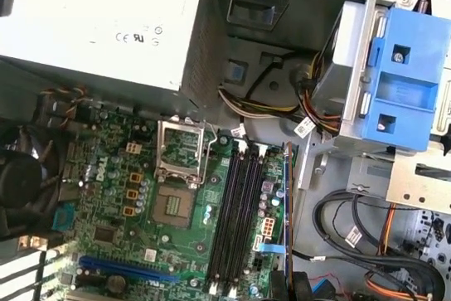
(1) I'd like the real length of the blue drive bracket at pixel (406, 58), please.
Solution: 8.2 cm
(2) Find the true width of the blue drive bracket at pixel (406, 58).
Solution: 4.4 cm
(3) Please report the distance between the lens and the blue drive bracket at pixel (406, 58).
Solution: 20.1 cm
